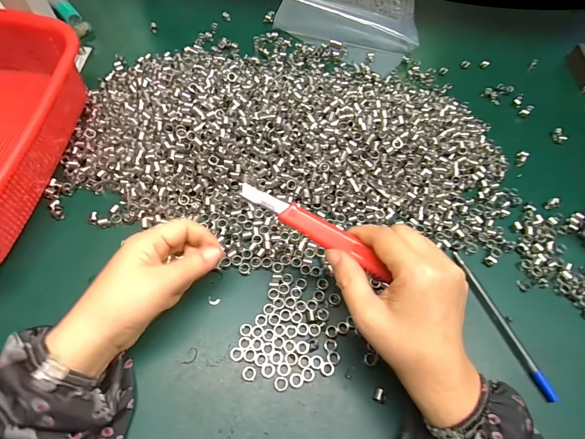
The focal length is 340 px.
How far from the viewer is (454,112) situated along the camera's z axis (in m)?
0.423

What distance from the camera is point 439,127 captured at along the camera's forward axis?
1.271 feet

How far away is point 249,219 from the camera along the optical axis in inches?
13.59

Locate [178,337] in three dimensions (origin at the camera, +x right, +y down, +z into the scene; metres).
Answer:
(-0.097, 0.101, 0.295)

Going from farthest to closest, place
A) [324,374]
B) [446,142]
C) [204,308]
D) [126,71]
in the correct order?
[126,71] → [446,142] → [204,308] → [324,374]

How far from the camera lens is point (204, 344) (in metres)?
0.293

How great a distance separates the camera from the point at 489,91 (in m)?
0.472

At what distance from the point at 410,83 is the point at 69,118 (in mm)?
430

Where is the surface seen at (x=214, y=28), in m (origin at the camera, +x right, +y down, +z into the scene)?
(-0.114, -0.282, 0.510)

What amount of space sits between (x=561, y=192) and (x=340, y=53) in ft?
1.105

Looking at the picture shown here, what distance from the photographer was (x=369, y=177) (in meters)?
0.368

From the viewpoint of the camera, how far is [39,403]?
0.651 feet

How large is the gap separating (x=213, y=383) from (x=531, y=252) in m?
0.329

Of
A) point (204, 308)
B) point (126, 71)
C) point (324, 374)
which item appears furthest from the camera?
point (126, 71)

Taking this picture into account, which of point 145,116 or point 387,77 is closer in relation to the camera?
point 145,116

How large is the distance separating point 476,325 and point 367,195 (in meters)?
0.163

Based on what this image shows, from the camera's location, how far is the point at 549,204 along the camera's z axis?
38.1 centimetres

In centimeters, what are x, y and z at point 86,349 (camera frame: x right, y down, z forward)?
(-13.4, 8.5, 22.7)

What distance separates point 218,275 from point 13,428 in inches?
6.50

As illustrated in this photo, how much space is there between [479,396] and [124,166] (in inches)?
14.22

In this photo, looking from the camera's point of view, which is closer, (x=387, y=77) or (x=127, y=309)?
(x=127, y=309)

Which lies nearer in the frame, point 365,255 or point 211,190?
point 365,255

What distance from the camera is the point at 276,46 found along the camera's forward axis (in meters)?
0.495
